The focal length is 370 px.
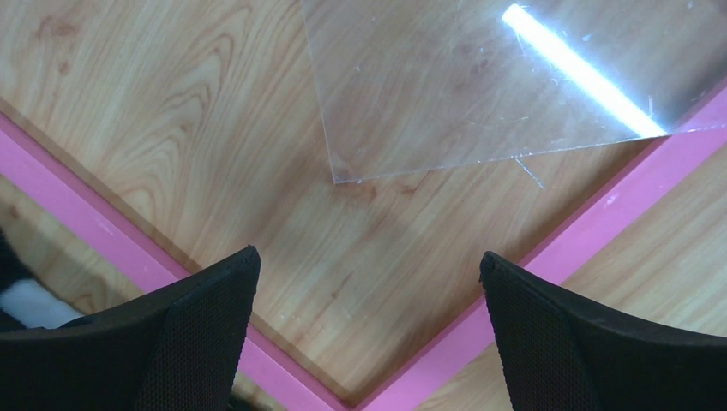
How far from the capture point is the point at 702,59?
17.9 centimetres

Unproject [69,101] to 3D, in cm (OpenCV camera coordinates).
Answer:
(-17.1, -6.1, 20.8)

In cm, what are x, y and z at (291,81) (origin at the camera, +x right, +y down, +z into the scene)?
(-4.2, -6.8, 19.7)

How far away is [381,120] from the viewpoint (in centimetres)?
19.8

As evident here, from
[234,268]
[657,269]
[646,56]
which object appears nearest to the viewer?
[234,268]

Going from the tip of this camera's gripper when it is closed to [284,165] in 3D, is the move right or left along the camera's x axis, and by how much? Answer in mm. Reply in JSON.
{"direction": "left", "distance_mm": 47}

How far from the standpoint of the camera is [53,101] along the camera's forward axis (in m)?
0.21

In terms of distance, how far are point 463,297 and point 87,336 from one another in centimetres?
18.7

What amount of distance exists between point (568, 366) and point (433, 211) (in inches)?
5.06

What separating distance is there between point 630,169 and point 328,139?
0.15 m

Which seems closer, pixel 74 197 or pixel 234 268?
pixel 234 268

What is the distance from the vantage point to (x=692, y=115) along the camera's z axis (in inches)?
6.71

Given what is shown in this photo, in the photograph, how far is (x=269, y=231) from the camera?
0.709ft

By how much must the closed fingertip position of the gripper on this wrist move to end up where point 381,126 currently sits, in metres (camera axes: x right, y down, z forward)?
(0.007, -0.063, 0.049)

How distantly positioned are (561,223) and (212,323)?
18.0 cm

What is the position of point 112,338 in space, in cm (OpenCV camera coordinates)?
(-4.7, 2.4, 6.7)

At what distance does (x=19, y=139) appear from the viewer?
19.9 centimetres

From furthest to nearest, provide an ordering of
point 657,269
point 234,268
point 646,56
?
point 657,269
point 646,56
point 234,268

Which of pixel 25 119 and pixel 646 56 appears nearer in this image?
pixel 646 56

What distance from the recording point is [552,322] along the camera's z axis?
9.0cm

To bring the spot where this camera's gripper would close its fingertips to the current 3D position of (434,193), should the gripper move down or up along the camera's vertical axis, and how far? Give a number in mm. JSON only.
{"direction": "up", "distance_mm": 27}

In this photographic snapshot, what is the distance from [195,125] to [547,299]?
195 mm

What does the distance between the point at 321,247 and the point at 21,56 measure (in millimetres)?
198

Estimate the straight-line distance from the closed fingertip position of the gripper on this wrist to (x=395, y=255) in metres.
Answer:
0.07

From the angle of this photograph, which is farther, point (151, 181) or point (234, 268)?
point (151, 181)

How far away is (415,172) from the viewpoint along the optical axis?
0.664 feet

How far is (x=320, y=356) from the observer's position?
231 mm
